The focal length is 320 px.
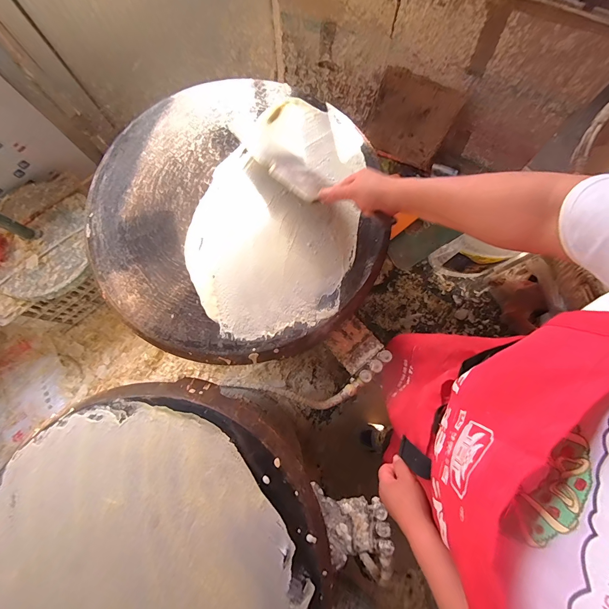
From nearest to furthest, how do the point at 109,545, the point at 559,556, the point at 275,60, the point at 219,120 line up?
the point at 559,556, the point at 109,545, the point at 219,120, the point at 275,60

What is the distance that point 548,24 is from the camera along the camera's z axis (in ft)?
1.89

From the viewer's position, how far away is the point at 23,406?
130.1 cm

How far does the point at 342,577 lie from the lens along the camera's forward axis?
1149 mm

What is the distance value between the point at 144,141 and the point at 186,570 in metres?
0.84

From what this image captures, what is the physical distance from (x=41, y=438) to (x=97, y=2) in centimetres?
104.1

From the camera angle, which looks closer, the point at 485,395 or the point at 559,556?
the point at 559,556

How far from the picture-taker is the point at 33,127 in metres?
1.10

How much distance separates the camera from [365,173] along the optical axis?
541 millimetres

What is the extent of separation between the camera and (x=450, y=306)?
140.0 cm

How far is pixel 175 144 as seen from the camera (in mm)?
709

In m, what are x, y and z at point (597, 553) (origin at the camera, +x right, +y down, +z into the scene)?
(0.156, 0.132, 0.172)

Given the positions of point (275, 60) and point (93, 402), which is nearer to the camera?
point (93, 402)

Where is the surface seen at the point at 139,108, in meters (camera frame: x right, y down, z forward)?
(-0.588, -0.698, 1.153)

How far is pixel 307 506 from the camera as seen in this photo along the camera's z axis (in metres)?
0.58

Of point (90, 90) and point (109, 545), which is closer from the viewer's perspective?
point (109, 545)

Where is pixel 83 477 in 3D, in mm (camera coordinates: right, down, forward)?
(-398, 311, 580)

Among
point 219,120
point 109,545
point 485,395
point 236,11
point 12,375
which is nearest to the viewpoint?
point 485,395

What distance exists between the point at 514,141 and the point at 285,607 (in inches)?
43.64

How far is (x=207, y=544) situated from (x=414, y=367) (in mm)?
504

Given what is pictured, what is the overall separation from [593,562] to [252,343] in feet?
1.70

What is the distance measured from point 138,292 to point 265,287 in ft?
0.83

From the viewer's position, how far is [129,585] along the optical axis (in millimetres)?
540
